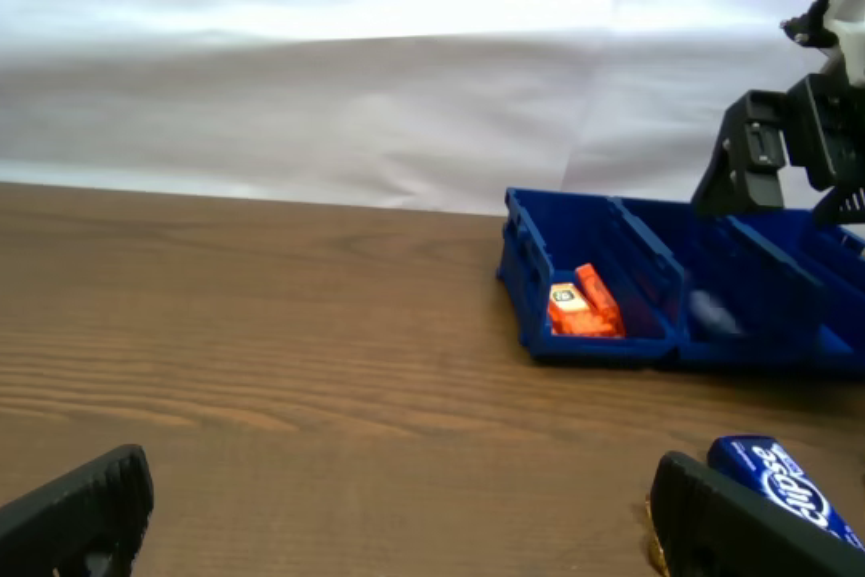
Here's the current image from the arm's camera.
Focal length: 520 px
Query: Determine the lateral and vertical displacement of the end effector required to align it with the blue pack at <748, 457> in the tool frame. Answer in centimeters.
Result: Right 19.7 centimetres, down 14.6 centimetres.
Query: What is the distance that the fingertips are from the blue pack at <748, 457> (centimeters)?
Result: Approximately 29.6 centimetres.
